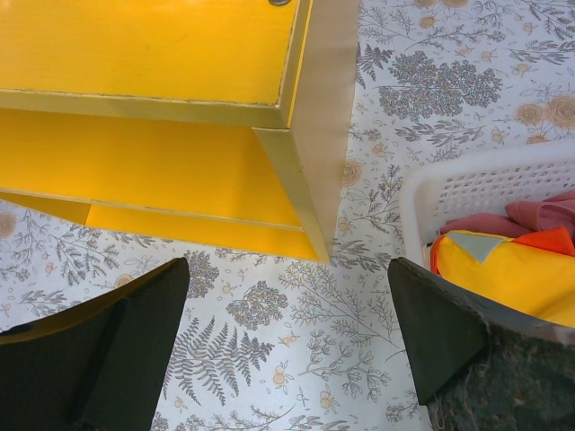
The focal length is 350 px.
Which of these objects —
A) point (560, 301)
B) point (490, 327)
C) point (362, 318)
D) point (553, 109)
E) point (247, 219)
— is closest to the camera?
point (490, 327)

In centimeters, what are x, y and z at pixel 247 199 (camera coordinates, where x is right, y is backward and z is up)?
(-3.1, -25.5, 1.4)

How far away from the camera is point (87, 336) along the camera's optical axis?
7.7 cm

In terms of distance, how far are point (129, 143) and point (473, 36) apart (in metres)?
0.463

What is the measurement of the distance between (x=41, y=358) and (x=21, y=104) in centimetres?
9.6

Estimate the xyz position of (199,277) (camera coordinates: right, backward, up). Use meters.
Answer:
(-0.115, -0.447, -0.074)

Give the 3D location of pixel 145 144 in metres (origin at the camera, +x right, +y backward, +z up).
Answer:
(-0.116, -0.281, 0.061)

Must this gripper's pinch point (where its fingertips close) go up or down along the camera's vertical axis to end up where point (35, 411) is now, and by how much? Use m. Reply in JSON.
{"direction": "down", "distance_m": 0.017}

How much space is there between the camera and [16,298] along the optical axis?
0.477 metres

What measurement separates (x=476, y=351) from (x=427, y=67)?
479mm

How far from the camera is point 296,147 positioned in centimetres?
11.8

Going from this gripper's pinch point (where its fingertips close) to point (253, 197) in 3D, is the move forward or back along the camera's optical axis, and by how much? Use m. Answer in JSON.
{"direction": "forward", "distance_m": 0.106}

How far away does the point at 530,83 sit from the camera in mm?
445

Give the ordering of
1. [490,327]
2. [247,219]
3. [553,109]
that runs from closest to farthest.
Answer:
[490,327]
[247,219]
[553,109]

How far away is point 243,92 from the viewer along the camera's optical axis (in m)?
0.097

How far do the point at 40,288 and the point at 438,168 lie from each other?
0.523m

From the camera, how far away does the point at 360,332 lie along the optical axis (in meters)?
0.403

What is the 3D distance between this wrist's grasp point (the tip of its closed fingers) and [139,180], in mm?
177

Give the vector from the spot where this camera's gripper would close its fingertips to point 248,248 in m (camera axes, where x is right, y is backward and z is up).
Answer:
(-0.052, -0.288, -0.017)

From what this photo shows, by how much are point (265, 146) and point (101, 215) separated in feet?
1.433

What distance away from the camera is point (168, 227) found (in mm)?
460

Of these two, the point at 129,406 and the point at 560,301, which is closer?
the point at 129,406

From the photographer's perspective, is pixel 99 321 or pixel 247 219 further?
pixel 247 219

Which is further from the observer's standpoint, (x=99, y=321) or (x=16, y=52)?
(x=16, y=52)

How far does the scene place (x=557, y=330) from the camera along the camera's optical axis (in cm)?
7.1

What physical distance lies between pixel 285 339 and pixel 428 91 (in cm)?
36.8

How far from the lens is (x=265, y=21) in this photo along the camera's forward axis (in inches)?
3.99
